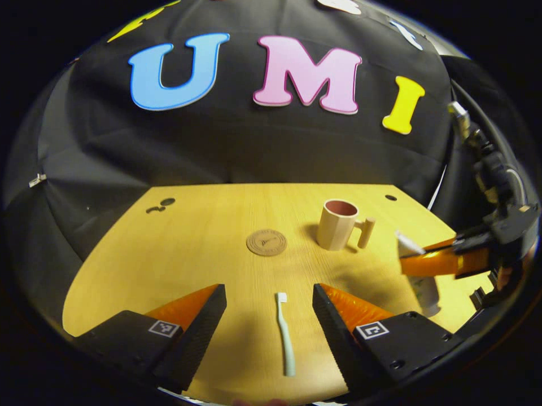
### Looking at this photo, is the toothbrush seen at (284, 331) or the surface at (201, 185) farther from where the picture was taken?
The surface at (201, 185).

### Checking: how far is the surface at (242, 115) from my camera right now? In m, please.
0.488 m.

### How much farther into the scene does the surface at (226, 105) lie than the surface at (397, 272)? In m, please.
0.164 m.

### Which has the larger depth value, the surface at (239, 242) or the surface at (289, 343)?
The surface at (239, 242).

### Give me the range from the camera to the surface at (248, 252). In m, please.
0.372 m.

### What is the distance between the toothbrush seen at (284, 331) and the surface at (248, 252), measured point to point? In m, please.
0.206 m.

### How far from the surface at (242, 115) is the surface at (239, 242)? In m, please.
0.413 m.

